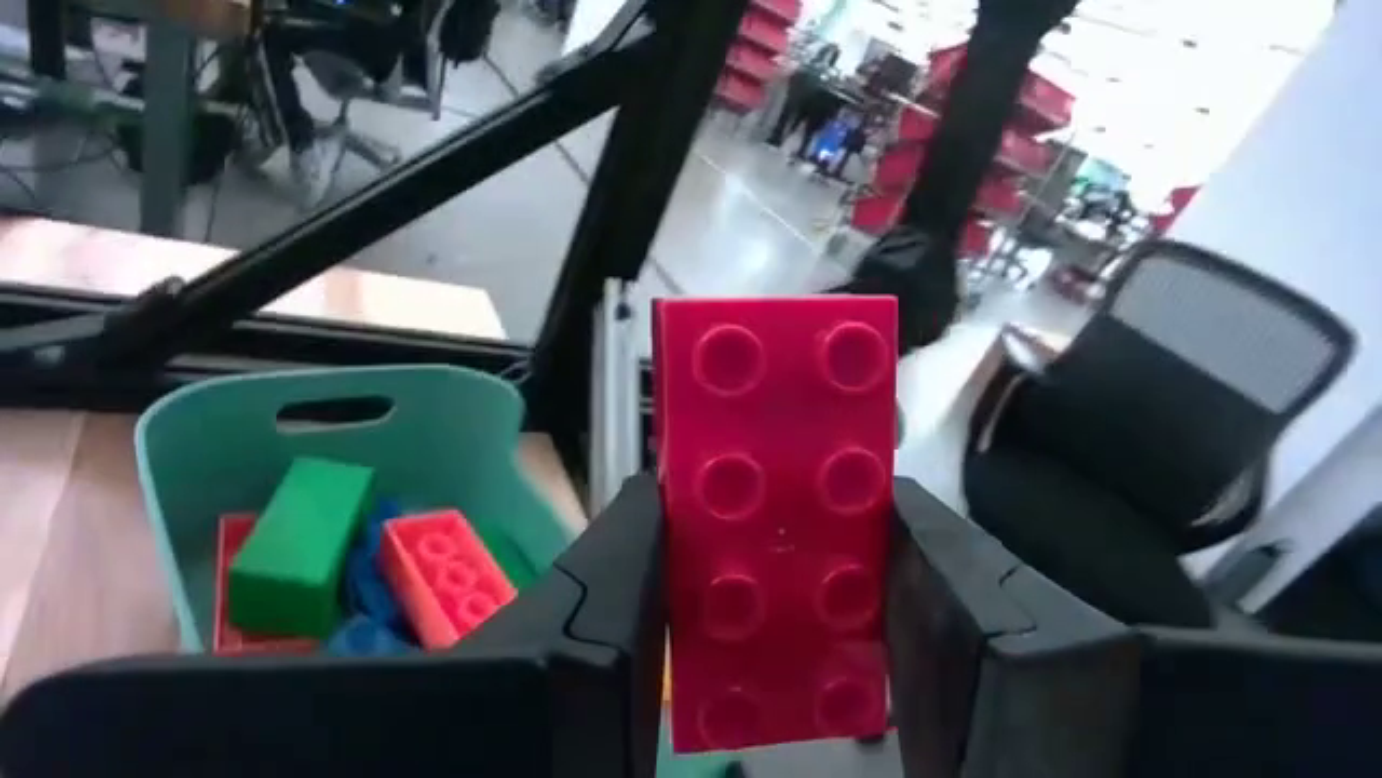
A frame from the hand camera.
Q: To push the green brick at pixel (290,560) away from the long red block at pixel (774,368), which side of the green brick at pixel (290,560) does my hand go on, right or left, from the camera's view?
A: right
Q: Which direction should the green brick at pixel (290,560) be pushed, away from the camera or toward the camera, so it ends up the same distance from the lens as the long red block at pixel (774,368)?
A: toward the camera
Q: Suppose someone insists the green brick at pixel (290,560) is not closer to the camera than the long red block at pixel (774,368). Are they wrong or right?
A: right
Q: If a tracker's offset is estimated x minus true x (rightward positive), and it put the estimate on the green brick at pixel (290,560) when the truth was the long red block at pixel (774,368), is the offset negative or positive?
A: negative
